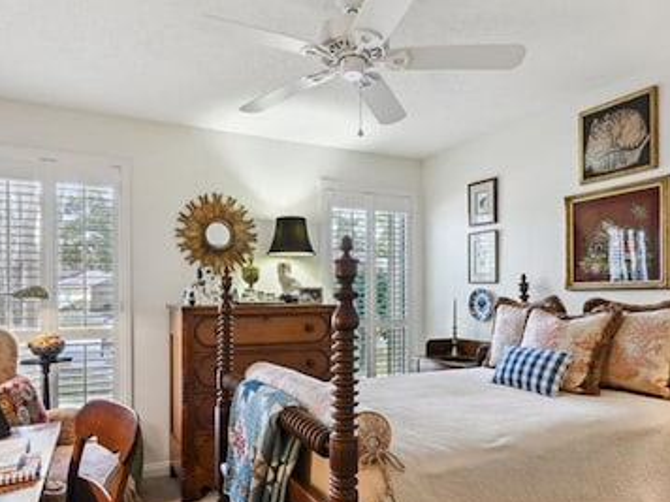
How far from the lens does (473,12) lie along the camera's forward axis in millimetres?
2420

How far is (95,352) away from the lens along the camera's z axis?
136 inches

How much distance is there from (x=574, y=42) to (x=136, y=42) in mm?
2261

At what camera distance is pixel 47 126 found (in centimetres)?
347

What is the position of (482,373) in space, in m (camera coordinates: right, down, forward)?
(0.88, 0.74, 2.95)

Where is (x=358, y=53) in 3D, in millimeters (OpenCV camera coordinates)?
(91, -793, 2113)

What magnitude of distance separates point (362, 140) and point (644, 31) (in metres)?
2.12

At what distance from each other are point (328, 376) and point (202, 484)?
112cm

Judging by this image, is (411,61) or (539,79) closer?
(411,61)

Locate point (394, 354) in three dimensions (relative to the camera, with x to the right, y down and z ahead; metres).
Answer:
(0.55, 0.99, 4.63)

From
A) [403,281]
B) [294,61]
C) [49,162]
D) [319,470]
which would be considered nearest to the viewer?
[319,470]

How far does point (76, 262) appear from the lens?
136 inches

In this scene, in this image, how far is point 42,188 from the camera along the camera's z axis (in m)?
3.40

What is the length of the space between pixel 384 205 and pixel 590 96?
1.89 m

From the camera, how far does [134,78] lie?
9.96ft

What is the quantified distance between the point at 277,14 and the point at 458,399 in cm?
197

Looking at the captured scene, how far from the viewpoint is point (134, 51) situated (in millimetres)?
2719

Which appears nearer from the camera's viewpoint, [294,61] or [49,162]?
[294,61]

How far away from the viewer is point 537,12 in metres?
2.44

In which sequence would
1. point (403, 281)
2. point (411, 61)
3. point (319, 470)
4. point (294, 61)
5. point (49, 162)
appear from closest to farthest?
1. point (319, 470)
2. point (411, 61)
3. point (294, 61)
4. point (49, 162)
5. point (403, 281)

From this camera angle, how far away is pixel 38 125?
3.44m

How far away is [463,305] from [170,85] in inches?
114

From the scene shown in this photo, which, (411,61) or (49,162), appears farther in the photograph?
(49,162)
